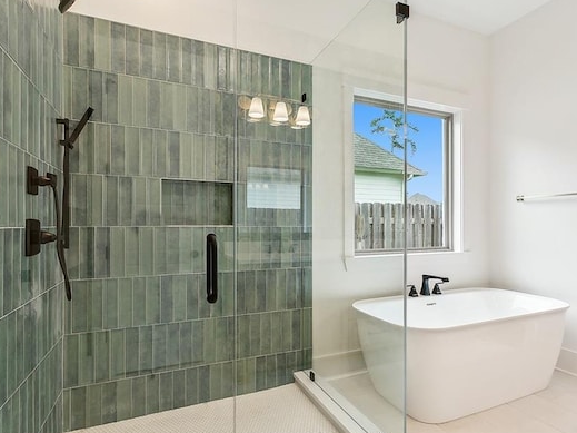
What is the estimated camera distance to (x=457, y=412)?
6.11 ft

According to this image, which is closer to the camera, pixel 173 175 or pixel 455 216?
pixel 173 175

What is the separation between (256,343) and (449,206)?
6.99 feet

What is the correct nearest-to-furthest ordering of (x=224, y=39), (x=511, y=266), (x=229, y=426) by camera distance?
(x=229, y=426)
(x=224, y=39)
(x=511, y=266)

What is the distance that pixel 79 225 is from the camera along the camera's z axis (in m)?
1.84

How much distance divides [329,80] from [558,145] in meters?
1.93

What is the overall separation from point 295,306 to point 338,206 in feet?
2.32

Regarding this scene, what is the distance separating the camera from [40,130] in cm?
147

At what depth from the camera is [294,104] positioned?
2.26 metres

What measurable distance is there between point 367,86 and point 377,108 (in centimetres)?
15

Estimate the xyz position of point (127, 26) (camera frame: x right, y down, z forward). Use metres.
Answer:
(-0.88, -1.04, 1.95)

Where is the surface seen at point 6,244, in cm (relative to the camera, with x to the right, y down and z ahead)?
(-88, 9, 112)

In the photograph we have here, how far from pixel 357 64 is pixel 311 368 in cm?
191

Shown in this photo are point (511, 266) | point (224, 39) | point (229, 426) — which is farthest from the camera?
point (511, 266)

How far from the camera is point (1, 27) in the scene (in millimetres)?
1099

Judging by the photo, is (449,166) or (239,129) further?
(449,166)

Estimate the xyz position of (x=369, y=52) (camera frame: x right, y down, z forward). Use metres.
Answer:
(0.46, -0.91, 1.93)

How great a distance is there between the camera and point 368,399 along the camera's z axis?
1754 millimetres

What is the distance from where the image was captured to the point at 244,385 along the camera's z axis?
2.10m

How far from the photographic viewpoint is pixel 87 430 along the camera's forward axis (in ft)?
5.98

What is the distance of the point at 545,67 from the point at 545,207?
113 cm

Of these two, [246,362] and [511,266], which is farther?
[511,266]

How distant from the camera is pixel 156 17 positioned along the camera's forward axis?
203 centimetres
